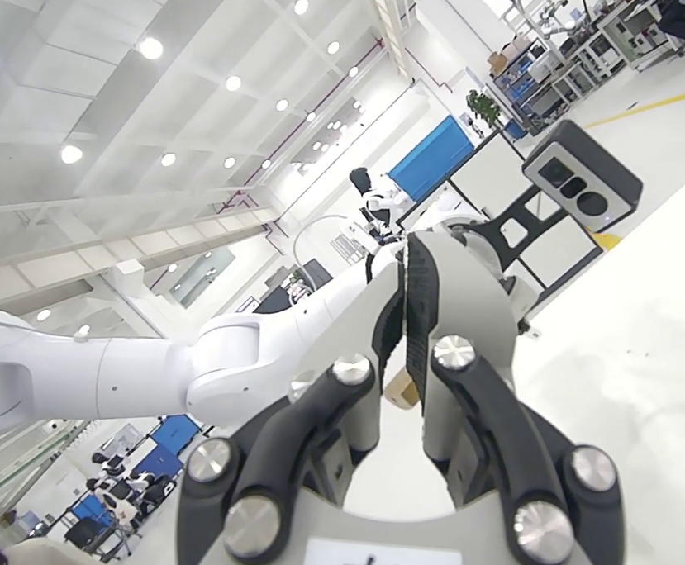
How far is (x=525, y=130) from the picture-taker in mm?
5701

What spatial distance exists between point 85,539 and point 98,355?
594.4cm

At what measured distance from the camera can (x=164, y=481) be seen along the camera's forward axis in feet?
18.241

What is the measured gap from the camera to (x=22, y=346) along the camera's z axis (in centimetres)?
46.4

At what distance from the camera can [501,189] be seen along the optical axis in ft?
6.551

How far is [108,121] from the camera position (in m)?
4.783

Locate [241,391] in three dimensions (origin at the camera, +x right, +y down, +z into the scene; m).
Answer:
(-0.114, 0.124, 0.471)

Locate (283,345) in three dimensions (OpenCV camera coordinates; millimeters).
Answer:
(-67, 72, 474)

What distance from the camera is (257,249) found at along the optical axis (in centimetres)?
741.0

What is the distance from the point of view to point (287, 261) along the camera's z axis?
7.321 meters

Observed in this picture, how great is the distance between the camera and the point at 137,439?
5918 mm

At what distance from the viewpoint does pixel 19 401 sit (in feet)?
1.514

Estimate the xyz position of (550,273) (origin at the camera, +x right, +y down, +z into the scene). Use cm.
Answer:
(107.8, -5.1, 194.4)
